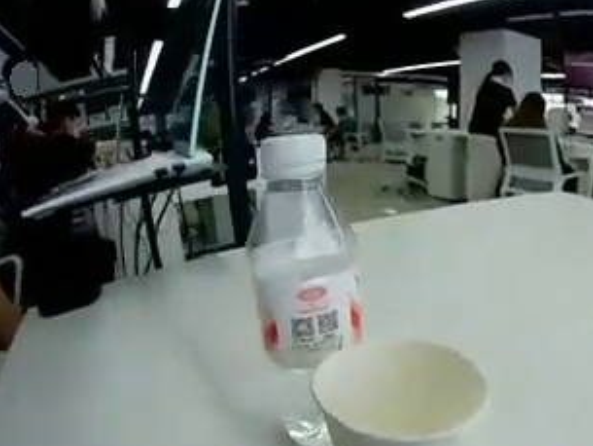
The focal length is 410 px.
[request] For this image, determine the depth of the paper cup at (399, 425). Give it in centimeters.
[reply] 13.2 centimeters
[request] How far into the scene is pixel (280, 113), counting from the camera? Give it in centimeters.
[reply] 536.3 centimeters
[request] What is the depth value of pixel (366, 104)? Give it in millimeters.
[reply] 5372 millimeters
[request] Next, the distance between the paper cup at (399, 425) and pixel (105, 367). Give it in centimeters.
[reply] 30.7 centimeters
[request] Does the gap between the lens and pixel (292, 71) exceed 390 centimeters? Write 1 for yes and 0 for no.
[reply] 1
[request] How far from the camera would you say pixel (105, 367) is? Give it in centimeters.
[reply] 34.0 centimeters
